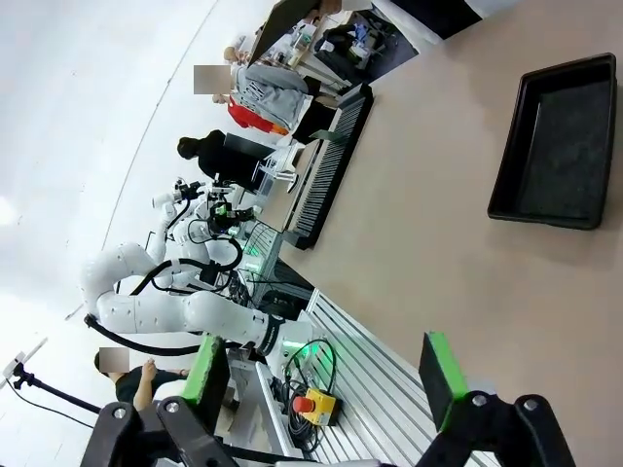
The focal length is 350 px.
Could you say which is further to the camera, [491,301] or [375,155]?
[375,155]

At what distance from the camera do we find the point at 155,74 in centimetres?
430.2

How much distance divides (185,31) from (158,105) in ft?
3.90

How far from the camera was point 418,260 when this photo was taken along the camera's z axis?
0.49 metres

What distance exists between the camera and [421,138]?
598 mm

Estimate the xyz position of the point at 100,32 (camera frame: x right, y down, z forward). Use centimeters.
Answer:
(-312.8, -307.9, 382.8)

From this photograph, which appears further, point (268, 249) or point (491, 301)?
point (268, 249)

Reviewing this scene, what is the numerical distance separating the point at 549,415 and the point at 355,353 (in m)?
0.78

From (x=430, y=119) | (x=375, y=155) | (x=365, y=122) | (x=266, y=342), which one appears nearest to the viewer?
(x=430, y=119)

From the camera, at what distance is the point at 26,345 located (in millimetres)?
2756

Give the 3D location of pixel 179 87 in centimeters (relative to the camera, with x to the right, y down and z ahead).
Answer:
(-192.8, -223.1, 448.2)

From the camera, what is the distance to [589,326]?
0.22m

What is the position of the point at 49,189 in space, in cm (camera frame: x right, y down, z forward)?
(-391.0, -77.3, 411.8)

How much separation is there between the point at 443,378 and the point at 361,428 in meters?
0.67

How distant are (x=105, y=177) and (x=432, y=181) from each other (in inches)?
201.90

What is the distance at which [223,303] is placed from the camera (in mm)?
964

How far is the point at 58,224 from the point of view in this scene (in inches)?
168.86

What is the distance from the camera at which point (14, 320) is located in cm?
298.7

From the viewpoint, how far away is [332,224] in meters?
0.84

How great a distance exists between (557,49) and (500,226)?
25.8 centimetres

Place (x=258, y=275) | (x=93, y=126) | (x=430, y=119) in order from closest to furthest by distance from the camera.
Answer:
(x=430, y=119)
(x=258, y=275)
(x=93, y=126)

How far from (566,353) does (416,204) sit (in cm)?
35.0

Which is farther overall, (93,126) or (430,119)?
(93,126)
